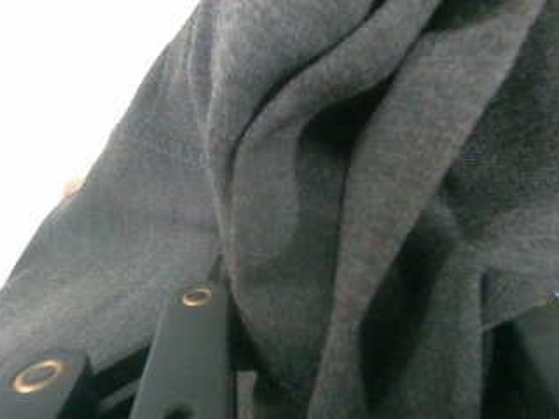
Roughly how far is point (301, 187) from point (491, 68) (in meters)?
0.036

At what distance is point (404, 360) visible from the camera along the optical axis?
65 mm

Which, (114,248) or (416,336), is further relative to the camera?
(114,248)

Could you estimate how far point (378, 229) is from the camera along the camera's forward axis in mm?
62

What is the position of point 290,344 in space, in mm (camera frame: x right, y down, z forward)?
(2, 26, 73)

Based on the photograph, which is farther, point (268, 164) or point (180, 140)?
point (180, 140)

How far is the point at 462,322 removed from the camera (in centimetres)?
5.9

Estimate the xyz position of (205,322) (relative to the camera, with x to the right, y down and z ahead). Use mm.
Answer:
(-13, 21, 70)

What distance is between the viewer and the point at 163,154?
122mm

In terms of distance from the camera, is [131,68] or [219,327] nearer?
[219,327]

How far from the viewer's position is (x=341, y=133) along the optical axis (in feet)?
0.224

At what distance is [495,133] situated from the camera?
0.061 m

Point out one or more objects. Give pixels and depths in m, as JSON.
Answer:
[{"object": "grey knit", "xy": [351, 217], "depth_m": 0.066}]

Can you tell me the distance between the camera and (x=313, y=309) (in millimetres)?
73

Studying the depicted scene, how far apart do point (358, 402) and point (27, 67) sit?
8.09 inches

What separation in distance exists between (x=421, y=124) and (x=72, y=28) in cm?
19.9

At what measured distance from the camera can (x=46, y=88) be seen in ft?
0.610

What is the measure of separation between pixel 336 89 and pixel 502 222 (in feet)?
0.118
